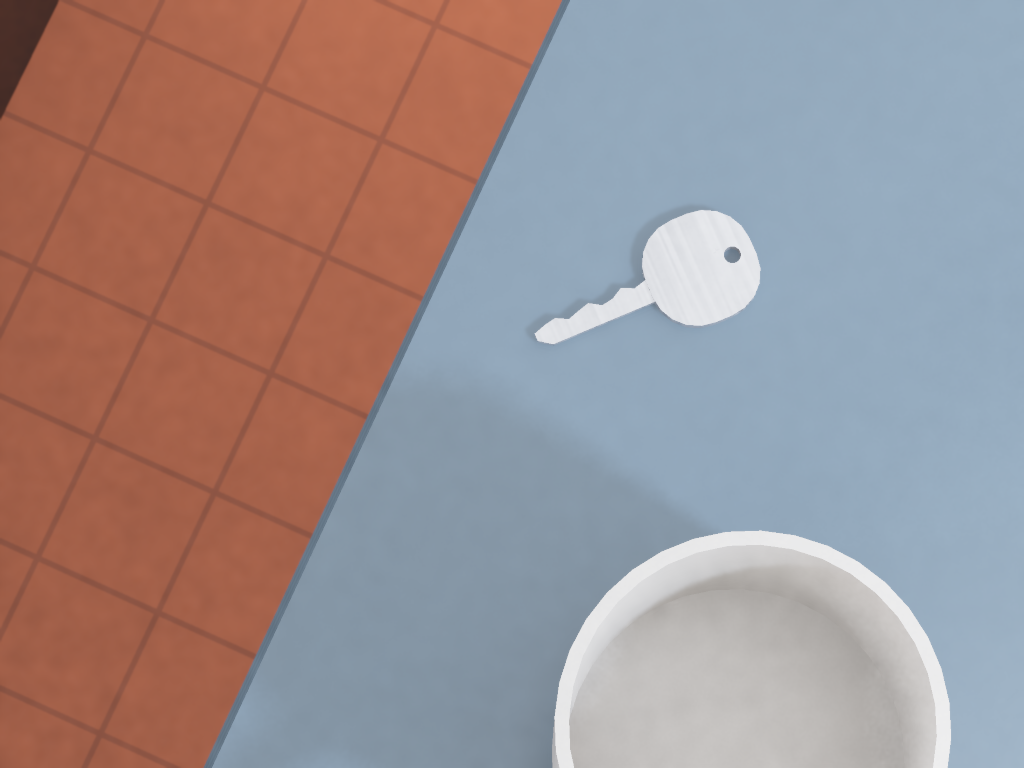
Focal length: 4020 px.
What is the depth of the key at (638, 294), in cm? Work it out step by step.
Actual size ≈ 5.5 cm
Opposite edges: (536, 337), (753, 247)
Size in pixels = √((753 − 536)² + (337 − 247)²) = 235 px
Distance = focal length × actual size / size in pixels = 4020 × 5.5 / 235 = 94.1 cm
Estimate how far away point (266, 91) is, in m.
1.690
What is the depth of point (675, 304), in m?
0.934
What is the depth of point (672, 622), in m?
0.919
